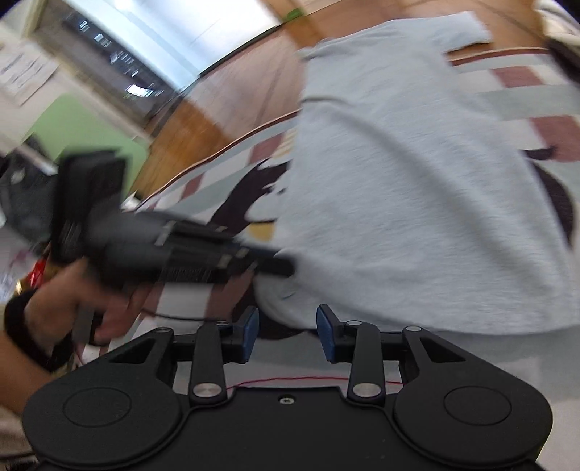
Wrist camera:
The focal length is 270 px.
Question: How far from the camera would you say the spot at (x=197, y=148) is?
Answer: approximately 68.6 centimeters

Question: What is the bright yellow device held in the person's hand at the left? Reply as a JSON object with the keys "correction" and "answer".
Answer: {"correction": "The device is black, not bright yellow.", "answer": "a black handheld gripper-like device"}

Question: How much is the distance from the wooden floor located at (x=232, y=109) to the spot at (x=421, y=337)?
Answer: approximately 76.9 centimeters

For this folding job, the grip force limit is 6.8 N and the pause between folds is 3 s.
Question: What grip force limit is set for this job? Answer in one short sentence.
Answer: The grip force limit is 6.8 N.

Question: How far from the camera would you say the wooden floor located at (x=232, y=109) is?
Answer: approximately 68.4 centimeters

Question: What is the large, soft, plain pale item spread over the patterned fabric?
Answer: A piece of cloth, likely a garment

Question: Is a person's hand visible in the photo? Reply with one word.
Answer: Yes

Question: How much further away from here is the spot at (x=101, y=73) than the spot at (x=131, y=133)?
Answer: approximately 52.7 centimeters

